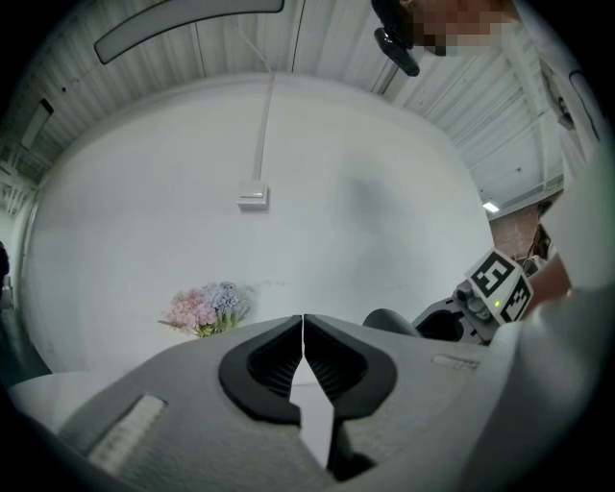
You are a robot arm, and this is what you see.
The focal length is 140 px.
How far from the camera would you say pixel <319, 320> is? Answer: 7.7 centimetres
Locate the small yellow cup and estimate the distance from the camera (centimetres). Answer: small yellow cup not found
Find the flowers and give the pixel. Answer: <207, 308>
